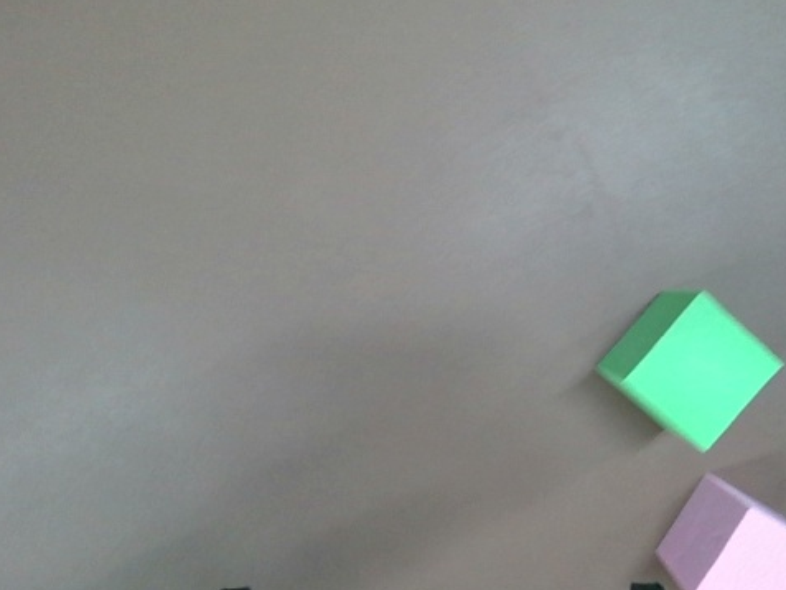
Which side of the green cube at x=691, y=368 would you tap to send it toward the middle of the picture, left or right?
Right.
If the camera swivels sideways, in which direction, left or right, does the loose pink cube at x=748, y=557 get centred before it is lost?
Right.
